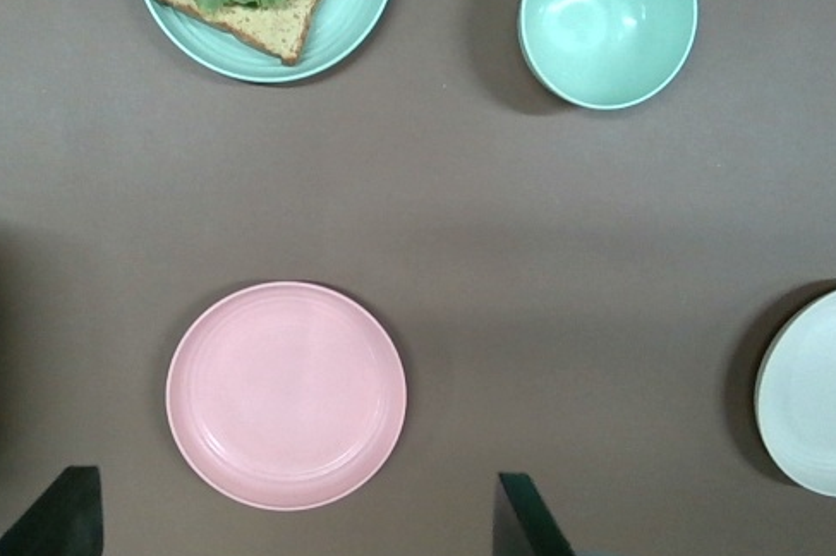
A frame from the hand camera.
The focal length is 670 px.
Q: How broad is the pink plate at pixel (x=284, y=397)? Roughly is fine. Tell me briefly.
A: About 8 inches across.
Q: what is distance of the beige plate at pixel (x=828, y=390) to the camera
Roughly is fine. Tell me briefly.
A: 23 inches.
